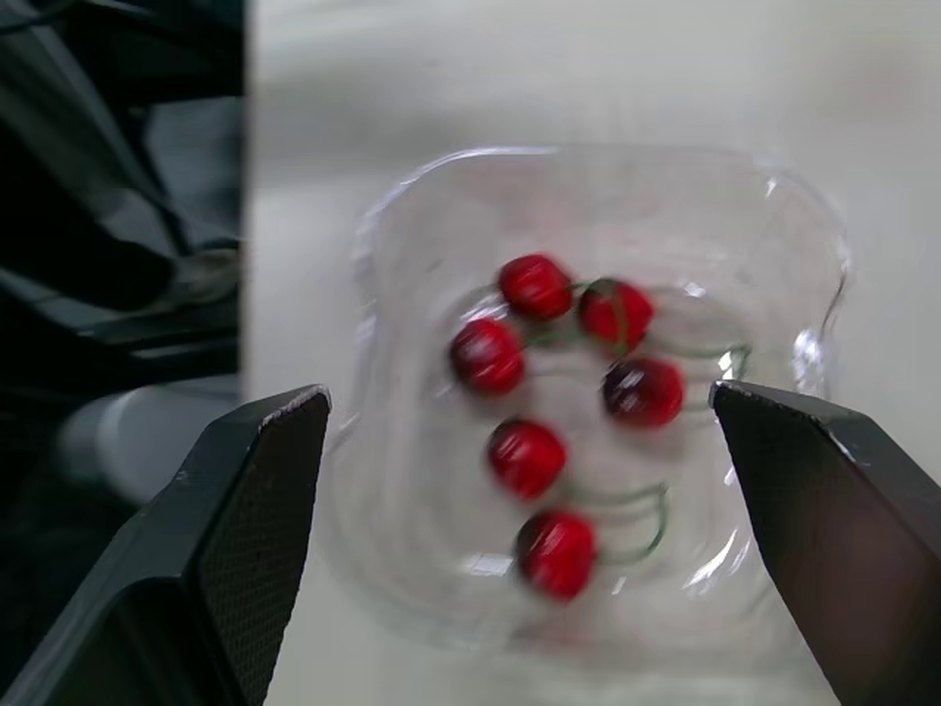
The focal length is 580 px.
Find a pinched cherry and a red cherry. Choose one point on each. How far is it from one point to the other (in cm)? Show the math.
Pinched cherry: at (524, 449), depth ≈ 21.2 cm
Red cherry: at (534, 283), depth ≈ 23.7 cm
Gap in the image plane ≈ 6.4 cm
Depth gap = 23.7 − 21.2 = 2.5 cm
Straight-line distance = √(gap in the image plane² + depth gap²) = √(6.4² + 2.5²) = 6.9 cm
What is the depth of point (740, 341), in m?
0.234
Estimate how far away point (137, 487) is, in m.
0.330
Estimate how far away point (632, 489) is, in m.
0.222
